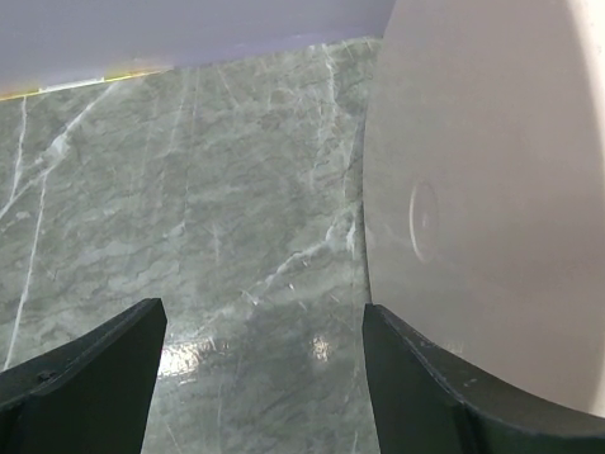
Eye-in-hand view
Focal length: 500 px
nearer item, the spot at (496, 93) vs the spot at (264, 142) = The spot at (496, 93).
nearer item, the spot at (519, 251) vs the spot at (577, 329) = The spot at (577, 329).
nearer item, the spot at (113, 108) vs the spot at (444, 33) = The spot at (444, 33).
the spot at (130, 138) depth = 35 cm.
